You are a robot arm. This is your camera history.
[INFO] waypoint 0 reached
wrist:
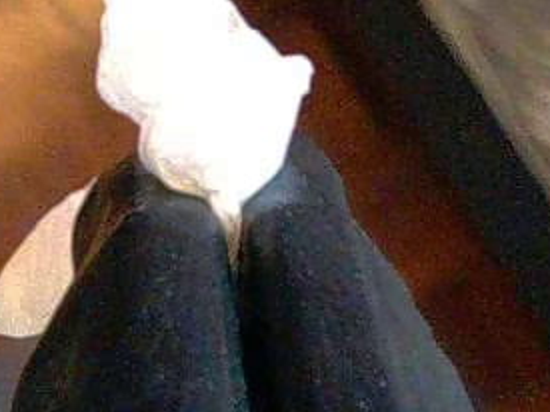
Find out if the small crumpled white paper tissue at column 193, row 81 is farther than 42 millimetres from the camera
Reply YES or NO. YES
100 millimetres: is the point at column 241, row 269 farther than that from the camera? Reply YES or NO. NO
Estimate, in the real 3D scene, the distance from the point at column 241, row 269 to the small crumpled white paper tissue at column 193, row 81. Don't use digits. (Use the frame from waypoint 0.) twenty millimetres
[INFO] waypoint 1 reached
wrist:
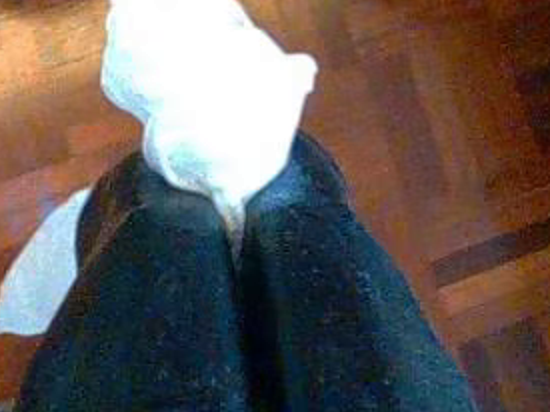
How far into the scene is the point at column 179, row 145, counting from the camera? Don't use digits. seventy-five millimetres
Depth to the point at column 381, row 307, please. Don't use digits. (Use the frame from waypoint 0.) sixty-eight millimetres
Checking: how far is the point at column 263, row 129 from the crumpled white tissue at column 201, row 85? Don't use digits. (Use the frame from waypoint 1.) seven millimetres
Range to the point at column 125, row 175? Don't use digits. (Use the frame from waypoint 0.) ninety-nine millimetres
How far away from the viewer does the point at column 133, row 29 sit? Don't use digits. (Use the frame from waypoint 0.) eighty-four millimetres
